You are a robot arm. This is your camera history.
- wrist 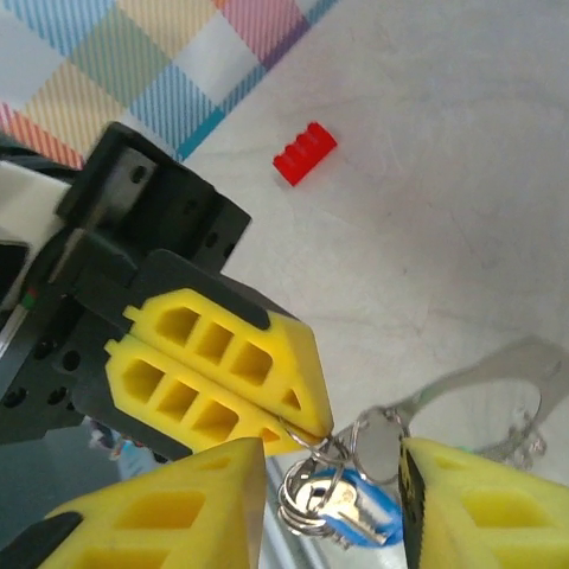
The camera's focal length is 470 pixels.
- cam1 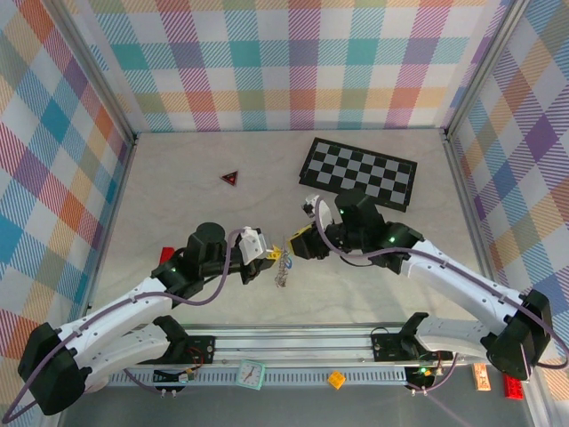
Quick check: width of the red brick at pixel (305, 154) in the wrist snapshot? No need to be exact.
3 centimetres.
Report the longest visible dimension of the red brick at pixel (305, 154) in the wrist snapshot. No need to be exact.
6 centimetres.
